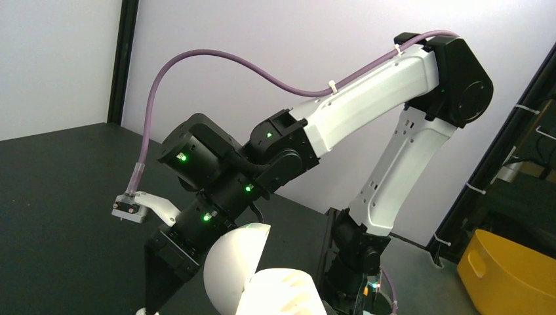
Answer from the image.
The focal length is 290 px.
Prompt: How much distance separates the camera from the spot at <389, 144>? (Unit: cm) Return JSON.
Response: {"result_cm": 42.7}

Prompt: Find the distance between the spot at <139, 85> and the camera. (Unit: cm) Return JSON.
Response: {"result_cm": 83.1}

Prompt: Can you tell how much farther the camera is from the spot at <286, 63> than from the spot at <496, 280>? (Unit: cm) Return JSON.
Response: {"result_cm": 16.3}

